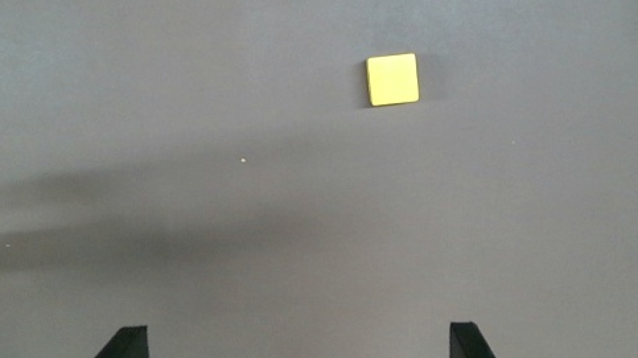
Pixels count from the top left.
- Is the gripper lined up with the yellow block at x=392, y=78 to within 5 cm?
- nope
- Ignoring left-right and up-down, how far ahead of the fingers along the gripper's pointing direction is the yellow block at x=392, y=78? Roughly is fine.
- Something like 38 cm.
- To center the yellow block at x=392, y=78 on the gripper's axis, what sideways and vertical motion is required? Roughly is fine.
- You'd move 8 cm to the right and 9 cm up.
